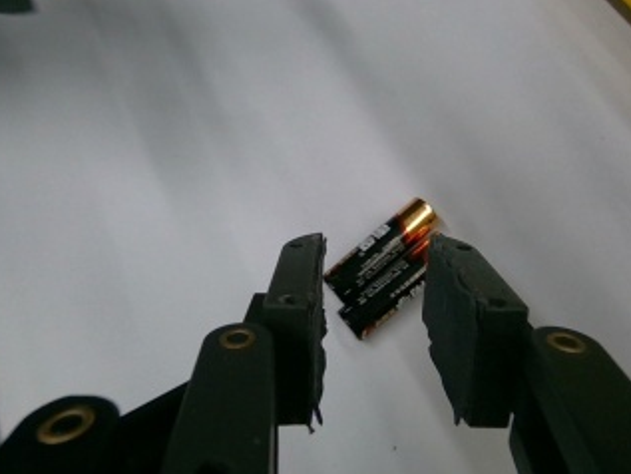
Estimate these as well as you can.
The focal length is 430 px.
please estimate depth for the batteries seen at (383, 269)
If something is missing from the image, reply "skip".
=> Around 0.158 m.
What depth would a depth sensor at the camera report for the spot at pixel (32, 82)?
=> Around 0.232 m.
